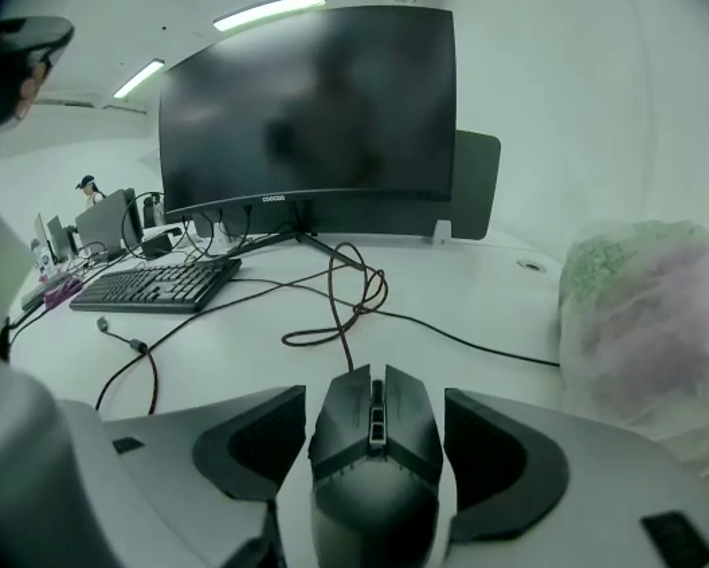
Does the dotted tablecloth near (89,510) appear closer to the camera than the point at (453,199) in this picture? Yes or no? Can't see any dotted tablecloth
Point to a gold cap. Not in view
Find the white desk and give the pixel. (492,292)
